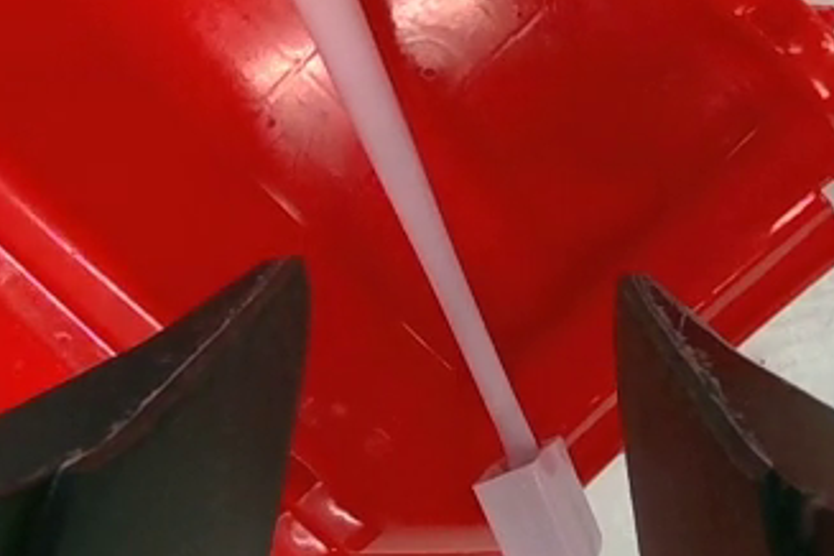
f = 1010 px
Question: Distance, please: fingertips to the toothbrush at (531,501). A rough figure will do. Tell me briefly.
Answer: The distance from the fingertips to the toothbrush at (531,501) is 6 cm.

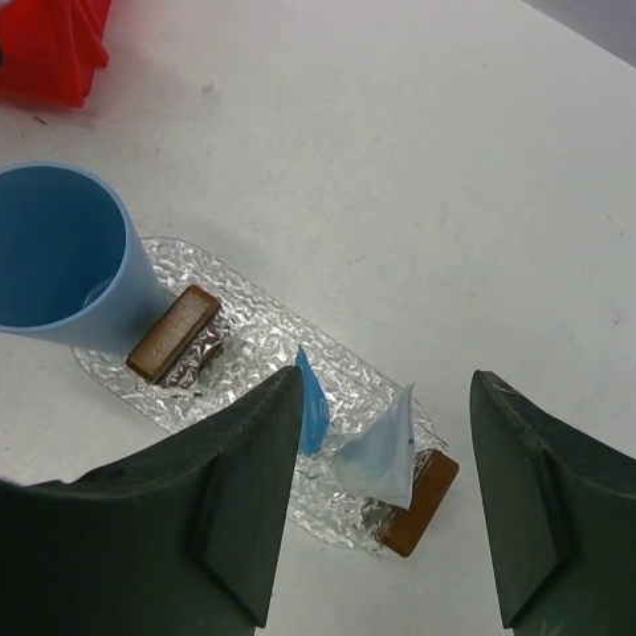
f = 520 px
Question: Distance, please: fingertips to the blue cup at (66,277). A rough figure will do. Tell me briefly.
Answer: The distance from the fingertips to the blue cup at (66,277) is 28 cm.

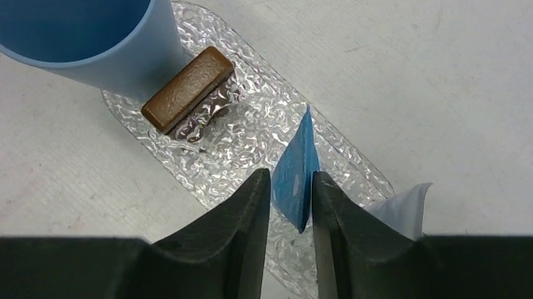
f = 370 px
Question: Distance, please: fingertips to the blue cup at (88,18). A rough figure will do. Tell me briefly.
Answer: The distance from the fingertips to the blue cup at (88,18) is 19 cm.

